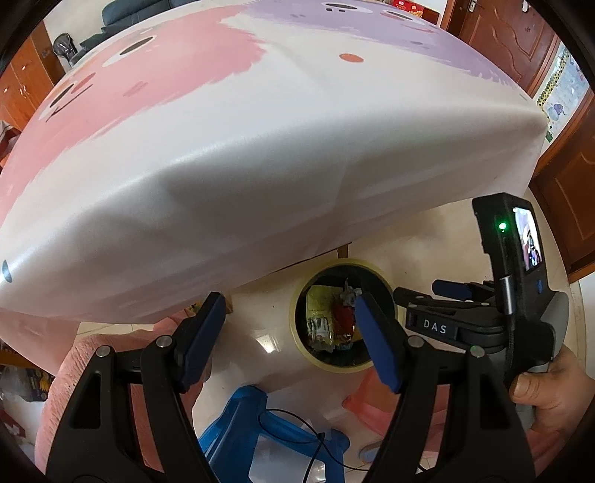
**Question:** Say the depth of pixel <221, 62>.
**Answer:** The depth is 9 cm.

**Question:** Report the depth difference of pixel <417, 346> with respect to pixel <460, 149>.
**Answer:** Approximately -3 cm.

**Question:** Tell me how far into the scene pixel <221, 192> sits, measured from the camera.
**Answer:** Roughly 7 cm.

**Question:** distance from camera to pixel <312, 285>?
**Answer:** Pixel <312, 285> sits about 57 cm away.

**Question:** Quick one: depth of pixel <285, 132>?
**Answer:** It's 7 cm away.

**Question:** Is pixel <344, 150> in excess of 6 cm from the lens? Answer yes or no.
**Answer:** yes

